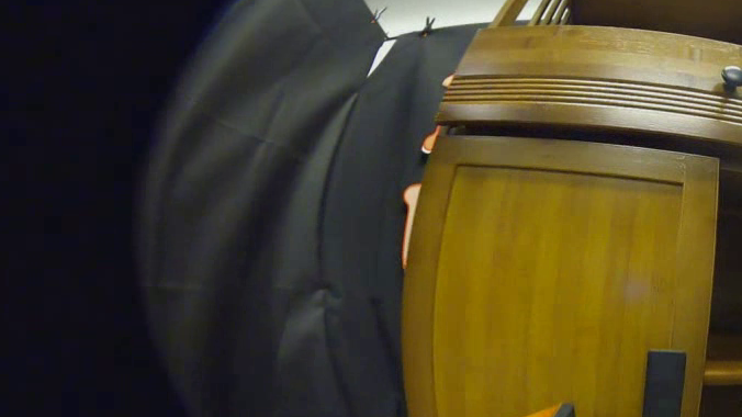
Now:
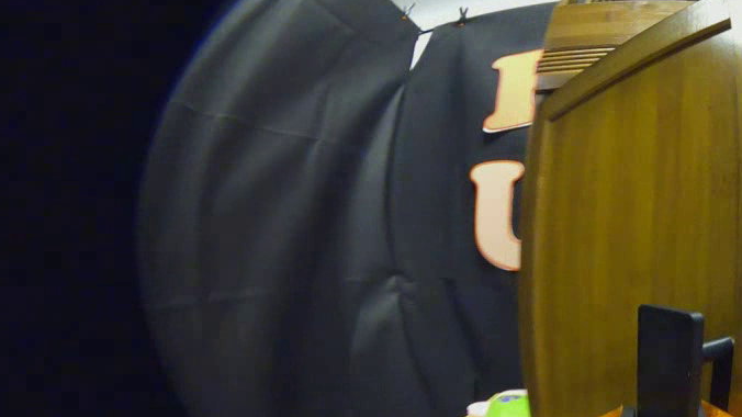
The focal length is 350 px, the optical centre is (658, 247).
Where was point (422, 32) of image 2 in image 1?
[386, 39]
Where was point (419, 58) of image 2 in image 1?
[378, 66]
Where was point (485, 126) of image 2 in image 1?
[424, 146]
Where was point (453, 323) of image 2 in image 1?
[376, 343]
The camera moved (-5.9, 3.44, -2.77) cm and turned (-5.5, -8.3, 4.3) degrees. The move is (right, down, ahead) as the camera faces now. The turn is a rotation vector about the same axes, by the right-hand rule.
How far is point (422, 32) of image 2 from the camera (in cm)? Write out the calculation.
Same point in image 1: (386, 39)
Lens distortion: too large to triangulate
Depth by eye ≈ 83.6 cm
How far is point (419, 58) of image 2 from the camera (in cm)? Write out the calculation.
Same point in image 1: (378, 66)
Lens distortion: too large to triangulate
Depth by eye ≈ 81.0 cm
